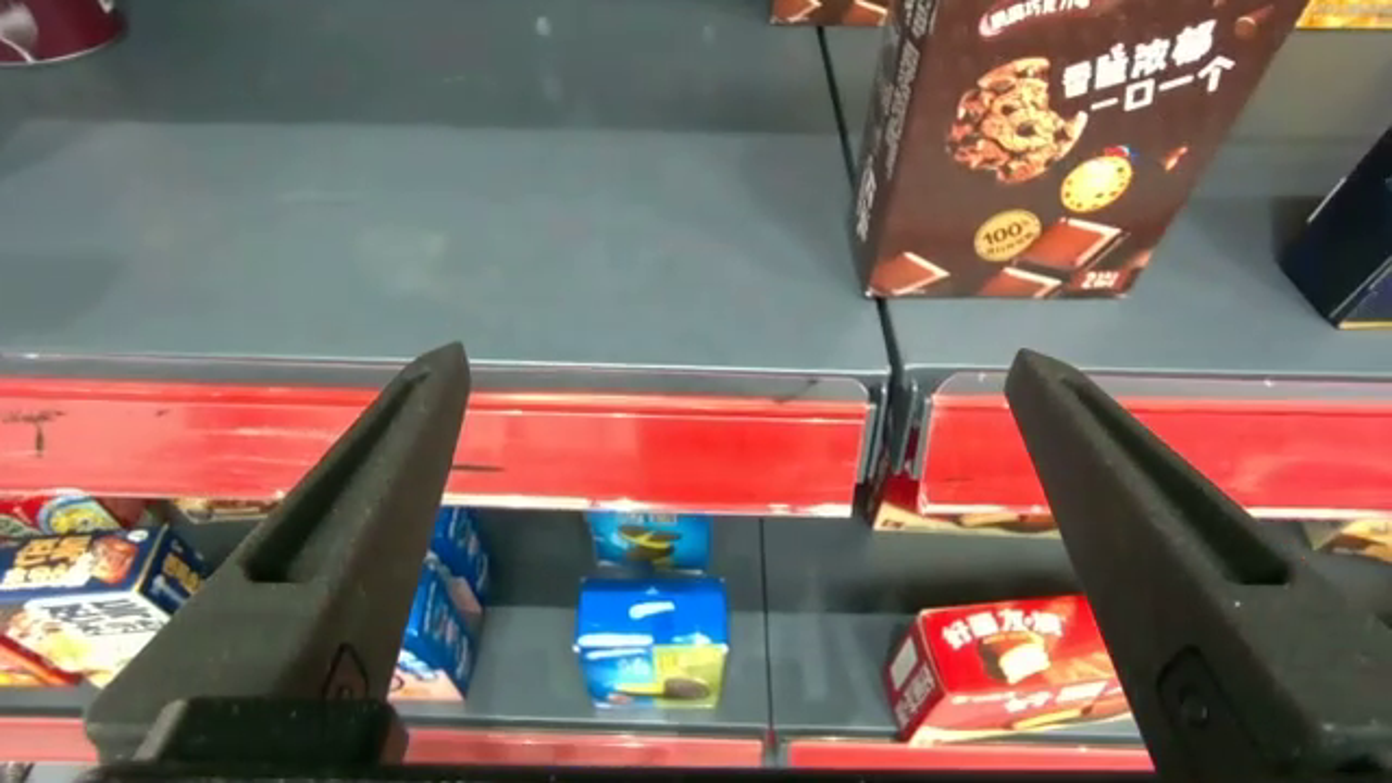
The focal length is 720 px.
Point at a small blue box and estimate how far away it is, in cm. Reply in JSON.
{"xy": [649, 620], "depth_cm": 46.1}
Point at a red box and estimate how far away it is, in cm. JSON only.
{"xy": [997, 670], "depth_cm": 45.4}
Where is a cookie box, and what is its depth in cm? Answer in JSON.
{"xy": [1055, 109], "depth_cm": 18.7}
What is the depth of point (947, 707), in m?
0.464
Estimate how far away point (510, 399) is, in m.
0.219
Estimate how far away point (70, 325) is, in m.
0.234
